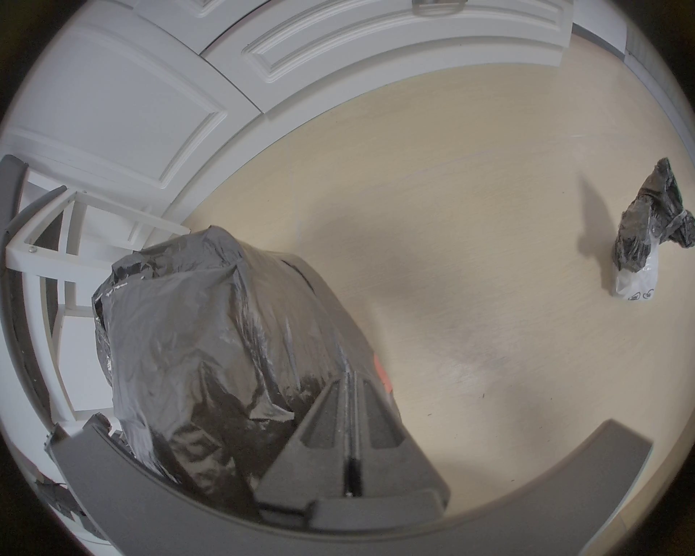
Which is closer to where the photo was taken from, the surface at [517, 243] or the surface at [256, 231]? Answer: the surface at [517, 243]
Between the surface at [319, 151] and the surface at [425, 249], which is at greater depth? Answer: the surface at [319, 151]
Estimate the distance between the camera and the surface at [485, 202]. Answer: about 21 cm
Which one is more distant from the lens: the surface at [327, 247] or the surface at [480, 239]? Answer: the surface at [327, 247]
